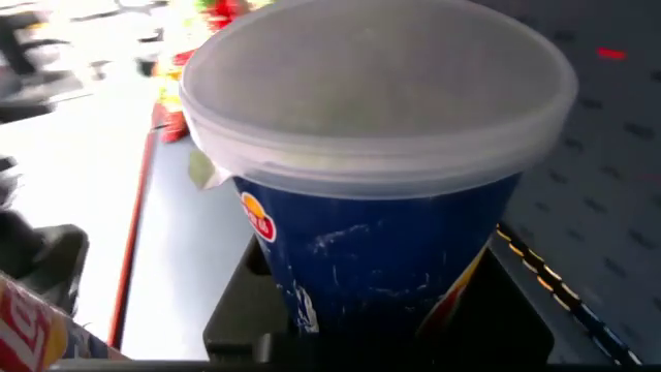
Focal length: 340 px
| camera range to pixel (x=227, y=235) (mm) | 344 |
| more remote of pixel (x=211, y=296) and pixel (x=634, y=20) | pixel (x=211, y=296) |
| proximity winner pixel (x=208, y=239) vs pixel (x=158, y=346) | pixel (x=158, y=346) |
